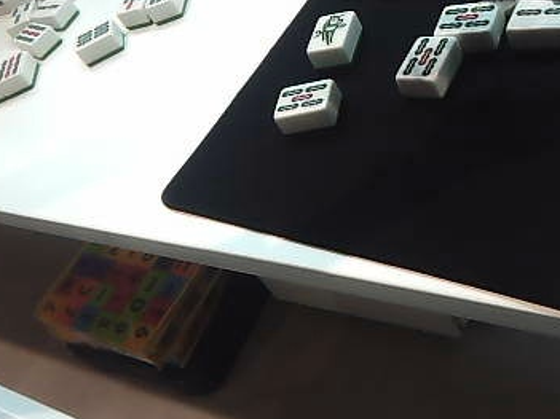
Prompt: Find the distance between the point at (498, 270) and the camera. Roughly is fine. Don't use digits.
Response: three hundred ninety-one millimetres

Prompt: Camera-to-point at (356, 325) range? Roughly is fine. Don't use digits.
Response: one thousand three hundred eighty-one millimetres

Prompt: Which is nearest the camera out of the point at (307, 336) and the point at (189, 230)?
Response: the point at (189, 230)

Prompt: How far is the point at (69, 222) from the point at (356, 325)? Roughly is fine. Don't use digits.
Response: eight hundred forty-seven millimetres

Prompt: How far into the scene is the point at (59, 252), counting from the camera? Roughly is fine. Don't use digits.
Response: one thousand nine hundred sixty-three millimetres

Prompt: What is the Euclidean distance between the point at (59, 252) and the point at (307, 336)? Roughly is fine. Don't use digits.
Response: eight hundred thirty-two millimetres

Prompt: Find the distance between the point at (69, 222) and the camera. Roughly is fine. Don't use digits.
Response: six hundred twenty-five millimetres

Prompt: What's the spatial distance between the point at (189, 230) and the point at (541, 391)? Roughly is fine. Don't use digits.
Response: eight hundred six millimetres

